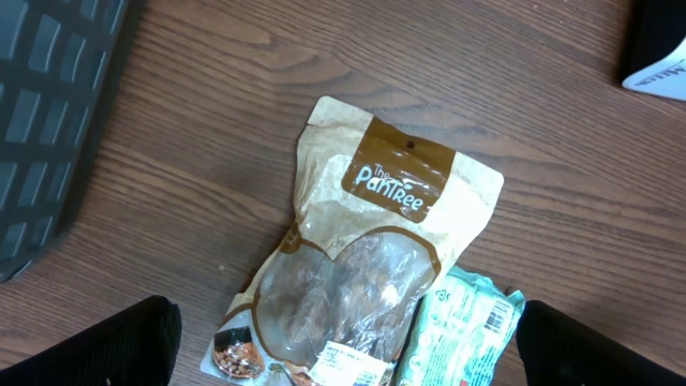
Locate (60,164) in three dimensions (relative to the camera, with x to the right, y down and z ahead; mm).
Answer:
(-179, -19, 217)

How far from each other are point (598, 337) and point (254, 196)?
0.781 feet

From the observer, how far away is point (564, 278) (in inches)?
11.74

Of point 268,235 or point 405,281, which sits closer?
point 405,281

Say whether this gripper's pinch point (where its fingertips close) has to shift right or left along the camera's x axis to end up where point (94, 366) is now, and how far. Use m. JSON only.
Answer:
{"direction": "left", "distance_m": 0.048}

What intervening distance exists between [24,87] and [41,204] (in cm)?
8.1

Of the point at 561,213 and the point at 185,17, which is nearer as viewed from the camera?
the point at 185,17

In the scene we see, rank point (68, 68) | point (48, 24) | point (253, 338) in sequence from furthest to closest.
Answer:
point (253, 338)
point (68, 68)
point (48, 24)

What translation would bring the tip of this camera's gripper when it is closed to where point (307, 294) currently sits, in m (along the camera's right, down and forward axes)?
(-0.025, 0.035, 0.145)

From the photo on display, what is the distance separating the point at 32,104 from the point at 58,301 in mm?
172

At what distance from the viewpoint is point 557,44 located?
28.5 centimetres

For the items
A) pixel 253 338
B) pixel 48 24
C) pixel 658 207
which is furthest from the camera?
pixel 658 207

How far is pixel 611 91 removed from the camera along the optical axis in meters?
0.291

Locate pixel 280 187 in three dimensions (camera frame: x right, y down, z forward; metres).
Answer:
(-0.050, -0.005, 0.274)

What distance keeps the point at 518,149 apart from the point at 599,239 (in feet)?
0.357

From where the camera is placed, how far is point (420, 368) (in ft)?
0.870

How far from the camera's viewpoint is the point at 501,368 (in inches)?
11.76

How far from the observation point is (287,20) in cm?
26.8

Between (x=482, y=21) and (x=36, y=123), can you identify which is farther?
(x=482, y=21)

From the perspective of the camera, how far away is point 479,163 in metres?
0.267

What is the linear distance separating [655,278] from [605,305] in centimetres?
5.2

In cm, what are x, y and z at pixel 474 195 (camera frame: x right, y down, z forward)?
(9.7, 0.1, 26.0)

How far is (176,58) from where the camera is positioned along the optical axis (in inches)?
10.36

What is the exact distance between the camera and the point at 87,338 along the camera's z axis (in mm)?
69

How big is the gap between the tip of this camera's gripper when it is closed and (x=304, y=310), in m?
0.156

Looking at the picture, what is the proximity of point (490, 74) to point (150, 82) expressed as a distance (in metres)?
0.267

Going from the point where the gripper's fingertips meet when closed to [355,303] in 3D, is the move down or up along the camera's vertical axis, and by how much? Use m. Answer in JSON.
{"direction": "down", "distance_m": 0.044}
